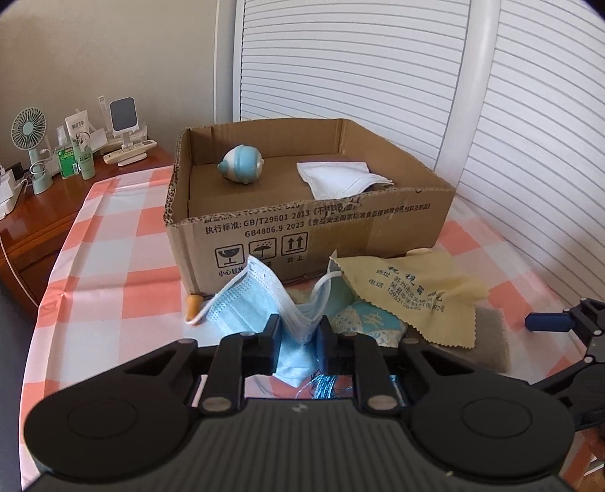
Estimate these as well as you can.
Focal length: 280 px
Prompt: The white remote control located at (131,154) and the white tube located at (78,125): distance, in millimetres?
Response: 156 mm

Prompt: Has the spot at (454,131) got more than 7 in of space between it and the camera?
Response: yes

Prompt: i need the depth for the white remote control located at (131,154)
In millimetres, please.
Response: 537 mm

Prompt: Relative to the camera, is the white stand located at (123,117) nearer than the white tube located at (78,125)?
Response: no

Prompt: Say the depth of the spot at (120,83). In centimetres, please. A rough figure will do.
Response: 60 cm

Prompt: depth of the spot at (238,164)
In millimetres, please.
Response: 305 mm

